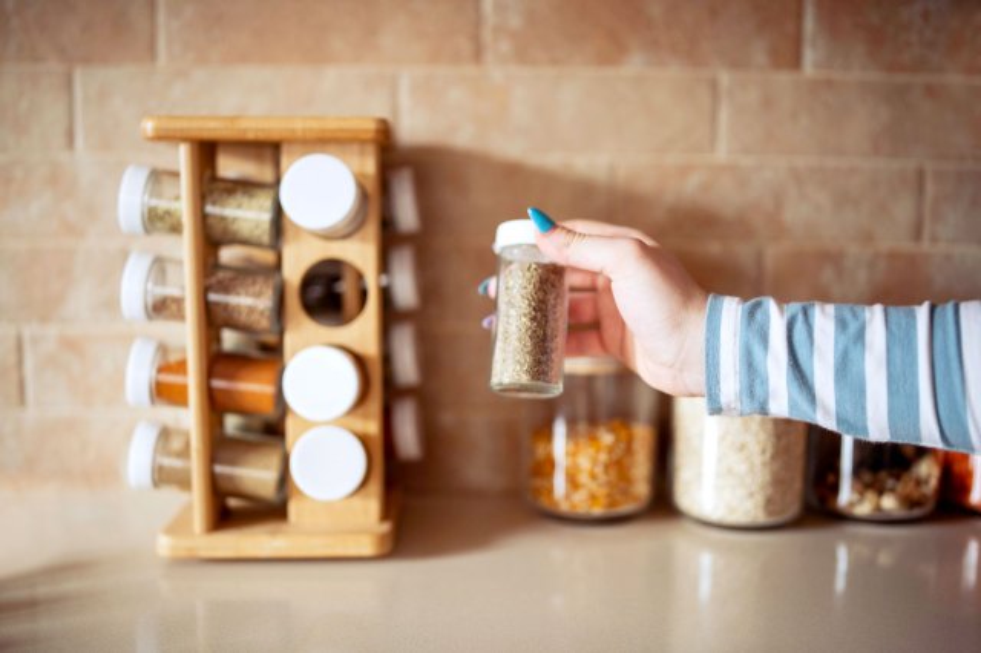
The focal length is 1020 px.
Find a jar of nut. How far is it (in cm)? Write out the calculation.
Position in the image: (595, 445)
Edges: (574, 517), (616, 362)
Apparent size = sqrt((616 - 574)**2 + (517 - 362)**2) = 161 px
True size ~ 10.6 cm
Distance = focal length * true size / apparent size = 1020 * 10.6 / 161 = 67.2 cm
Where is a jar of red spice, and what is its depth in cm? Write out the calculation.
Position in the image: (223, 379)
Edges: (126, 370), (279, 391)
Apparent size = sqrt((279 - 126)**2 + (391 - 370)**2) = 154 px
True size ~ 9.5 cm
Distance = focal length * true size / apparent size = 1020 * 9.5 / 154 = 62.9 cm
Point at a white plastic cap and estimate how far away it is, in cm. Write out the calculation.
Position in the image: (322, 195)
Edges: (290, 166), (356, 227)
Apparent size = sqrt((356 - 290)**2 + (227 - 166)**2) = 90 px
True size ~ 5.1 cm
Distance = focal length * true size / apparent size = 1020 * 5.1 / 90 = 57.8 cm
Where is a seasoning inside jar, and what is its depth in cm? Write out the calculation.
Position in the image: (218, 207)
Edges: (118, 196), (278, 218)
Apparent size = sqrt((278 - 118)**2 + (218 - 196)**2) = 162 px
True size ~ 9.5 cm
Distance = focal length * true size / apparent size = 1020 * 9.5 / 162 = 59.8 cm
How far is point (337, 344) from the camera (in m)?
0.617
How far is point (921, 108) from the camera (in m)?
0.719
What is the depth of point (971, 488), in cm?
68.6
